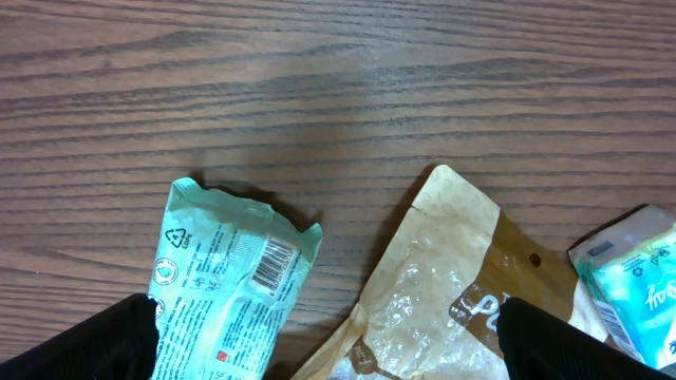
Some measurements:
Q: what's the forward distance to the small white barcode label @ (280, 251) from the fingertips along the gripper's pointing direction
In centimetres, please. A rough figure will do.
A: 7 cm
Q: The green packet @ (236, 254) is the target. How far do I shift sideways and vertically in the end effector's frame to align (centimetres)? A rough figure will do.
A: left 5 cm, down 3 cm
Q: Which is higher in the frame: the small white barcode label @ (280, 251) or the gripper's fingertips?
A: the small white barcode label @ (280, 251)
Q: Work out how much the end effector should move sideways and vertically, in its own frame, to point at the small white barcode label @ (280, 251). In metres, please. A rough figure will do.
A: left 0.03 m, down 0.03 m
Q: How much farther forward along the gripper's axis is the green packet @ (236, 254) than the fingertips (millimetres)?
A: 66 mm
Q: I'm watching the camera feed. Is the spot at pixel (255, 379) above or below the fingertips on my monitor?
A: below
